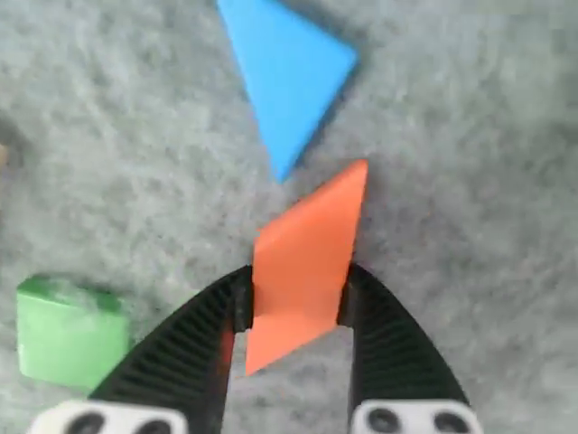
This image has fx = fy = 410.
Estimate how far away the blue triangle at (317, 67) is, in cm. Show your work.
True size ≈ 2.3 cm
Opposite edges: (247, 91), (356, 55)
Size in the image = √((356 - 247)² + (91 - 55)²) = 115 px
Depth = focal length × true size / size in the image = 410 × 2.3 / 115 = 8.2 cm
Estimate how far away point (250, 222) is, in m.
0.11
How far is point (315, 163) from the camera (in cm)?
9.7
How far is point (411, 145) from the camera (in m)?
0.09
